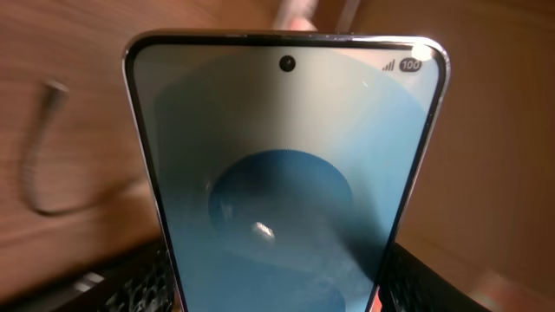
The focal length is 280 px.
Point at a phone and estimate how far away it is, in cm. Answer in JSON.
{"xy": [286, 116], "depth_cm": 6.4}
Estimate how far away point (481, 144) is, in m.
0.73
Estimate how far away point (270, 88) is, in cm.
6.1
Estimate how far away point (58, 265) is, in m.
0.36
